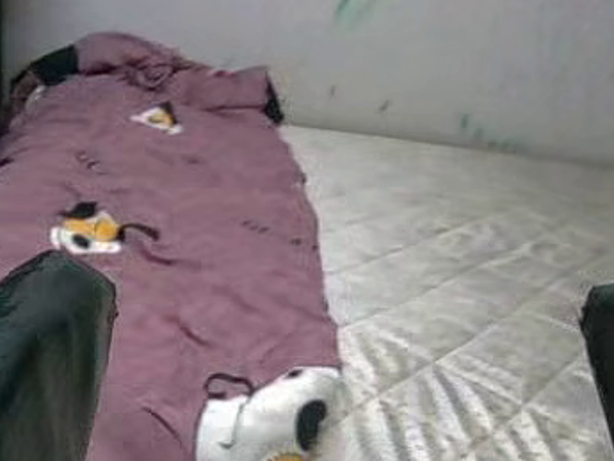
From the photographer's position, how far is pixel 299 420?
498 mm

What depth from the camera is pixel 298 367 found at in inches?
23.39

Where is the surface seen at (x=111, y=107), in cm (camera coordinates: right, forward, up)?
(-33.7, 125.1, 21.0)

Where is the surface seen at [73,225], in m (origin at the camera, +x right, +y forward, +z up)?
(-0.271, 0.838, 0.006)

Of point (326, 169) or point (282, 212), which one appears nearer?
point (282, 212)

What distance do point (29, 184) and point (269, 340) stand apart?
0.45 metres

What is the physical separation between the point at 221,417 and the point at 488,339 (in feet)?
1.34

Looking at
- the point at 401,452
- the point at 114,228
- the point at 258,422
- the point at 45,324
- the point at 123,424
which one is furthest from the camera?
the point at 114,228

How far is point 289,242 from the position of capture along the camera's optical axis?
90.6 centimetres

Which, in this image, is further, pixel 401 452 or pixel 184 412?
pixel 401 452

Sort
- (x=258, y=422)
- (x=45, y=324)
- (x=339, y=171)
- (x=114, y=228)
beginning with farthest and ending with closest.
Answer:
(x=339, y=171)
(x=114, y=228)
(x=258, y=422)
(x=45, y=324)

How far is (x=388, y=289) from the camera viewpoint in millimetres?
864

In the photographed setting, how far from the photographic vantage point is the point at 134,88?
1.38 m

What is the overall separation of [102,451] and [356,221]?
0.75 meters

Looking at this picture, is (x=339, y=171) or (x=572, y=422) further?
(x=339, y=171)

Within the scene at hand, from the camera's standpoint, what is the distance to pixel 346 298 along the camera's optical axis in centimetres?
82.6

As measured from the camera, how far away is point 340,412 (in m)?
0.62

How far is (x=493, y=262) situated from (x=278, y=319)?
0.42 m

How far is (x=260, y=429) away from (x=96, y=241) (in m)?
0.41

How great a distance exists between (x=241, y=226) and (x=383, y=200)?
34.7 centimetres

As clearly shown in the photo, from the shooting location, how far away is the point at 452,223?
1.14 meters

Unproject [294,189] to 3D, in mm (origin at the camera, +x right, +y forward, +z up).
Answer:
(-18, 1050, 58)

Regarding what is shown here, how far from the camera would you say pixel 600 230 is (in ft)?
4.00
